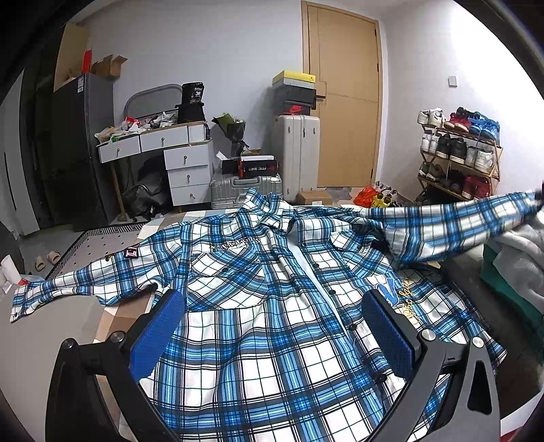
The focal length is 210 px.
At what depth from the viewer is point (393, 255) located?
0.338 m

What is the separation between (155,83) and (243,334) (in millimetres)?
2094

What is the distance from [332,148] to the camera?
2.003 metres

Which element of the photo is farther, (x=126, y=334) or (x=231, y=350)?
(x=231, y=350)

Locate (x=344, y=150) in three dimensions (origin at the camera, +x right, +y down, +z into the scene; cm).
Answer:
(77.4, -88.0, 204.0)

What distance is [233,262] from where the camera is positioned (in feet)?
1.137

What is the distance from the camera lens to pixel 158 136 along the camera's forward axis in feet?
4.088

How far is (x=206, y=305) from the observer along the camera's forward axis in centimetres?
26.7

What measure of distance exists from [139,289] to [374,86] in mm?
2578

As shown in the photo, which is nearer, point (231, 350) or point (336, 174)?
point (231, 350)

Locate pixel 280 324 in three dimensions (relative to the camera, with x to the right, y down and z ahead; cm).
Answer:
(0.9, 11.2, 23.7)

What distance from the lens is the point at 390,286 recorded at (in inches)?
11.53

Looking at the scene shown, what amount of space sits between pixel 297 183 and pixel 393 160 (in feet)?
4.167

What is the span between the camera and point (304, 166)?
5.062ft

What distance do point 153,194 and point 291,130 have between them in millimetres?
1211

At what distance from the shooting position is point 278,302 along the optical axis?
27.1cm

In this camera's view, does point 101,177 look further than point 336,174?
No

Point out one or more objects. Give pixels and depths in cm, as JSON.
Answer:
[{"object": "shirt", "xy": [272, 306], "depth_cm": 26.3}]
